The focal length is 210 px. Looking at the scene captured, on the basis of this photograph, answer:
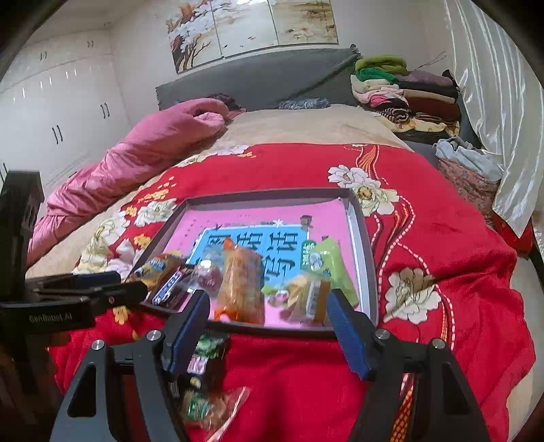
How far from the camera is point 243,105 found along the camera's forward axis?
68.02 inches

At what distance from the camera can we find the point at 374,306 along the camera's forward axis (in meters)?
0.16

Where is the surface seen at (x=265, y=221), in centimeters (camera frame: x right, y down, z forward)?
(-0.7, -2.6, 32.5)

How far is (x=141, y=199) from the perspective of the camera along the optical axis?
0.48m

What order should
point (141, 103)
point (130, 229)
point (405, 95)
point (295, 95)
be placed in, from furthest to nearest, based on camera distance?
1. point (141, 103)
2. point (295, 95)
3. point (405, 95)
4. point (130, 229)

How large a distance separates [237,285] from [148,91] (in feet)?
9.60

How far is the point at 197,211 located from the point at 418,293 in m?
0.38

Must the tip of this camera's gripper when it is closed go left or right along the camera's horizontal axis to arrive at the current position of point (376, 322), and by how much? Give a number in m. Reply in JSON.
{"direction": "right", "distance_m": 0.087}

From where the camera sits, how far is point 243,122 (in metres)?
1.21

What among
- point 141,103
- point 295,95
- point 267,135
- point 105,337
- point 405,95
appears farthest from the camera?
point 141,103

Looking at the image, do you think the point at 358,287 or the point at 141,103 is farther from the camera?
the point at 141,103

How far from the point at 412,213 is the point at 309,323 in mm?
240

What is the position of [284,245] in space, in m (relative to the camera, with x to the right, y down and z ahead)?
(0.020, 0.010, 0.278)

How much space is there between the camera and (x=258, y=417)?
0.428 ft

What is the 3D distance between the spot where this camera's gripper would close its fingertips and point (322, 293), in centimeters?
5.7

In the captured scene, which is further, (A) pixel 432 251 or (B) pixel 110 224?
(B) pixel 110 224

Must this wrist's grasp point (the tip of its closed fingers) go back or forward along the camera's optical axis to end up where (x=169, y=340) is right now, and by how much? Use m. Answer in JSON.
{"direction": "back", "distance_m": 0.059}

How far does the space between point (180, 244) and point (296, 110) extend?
1526mm

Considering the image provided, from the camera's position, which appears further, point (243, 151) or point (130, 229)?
point (243, 151)

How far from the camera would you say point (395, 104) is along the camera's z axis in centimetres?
108.3

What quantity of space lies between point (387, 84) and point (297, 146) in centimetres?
130.4

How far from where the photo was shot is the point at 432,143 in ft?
3.49

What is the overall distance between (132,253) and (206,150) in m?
0.64

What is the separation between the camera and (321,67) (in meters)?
1.40

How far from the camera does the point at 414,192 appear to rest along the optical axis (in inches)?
12.33

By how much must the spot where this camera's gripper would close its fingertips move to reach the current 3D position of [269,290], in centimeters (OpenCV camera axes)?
(-0.1, 1.5, 7.2)

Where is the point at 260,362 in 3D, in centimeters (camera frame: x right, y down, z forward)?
(-0.8, 11.7, 17.0)
